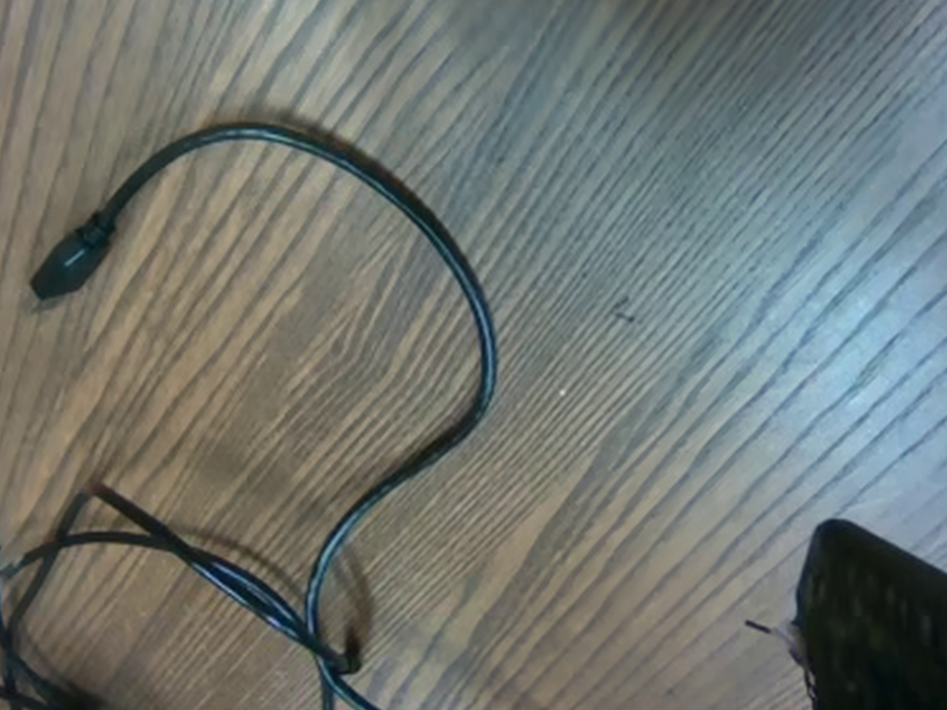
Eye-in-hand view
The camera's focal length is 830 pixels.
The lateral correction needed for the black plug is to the left.
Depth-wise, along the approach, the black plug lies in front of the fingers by 176 mm.
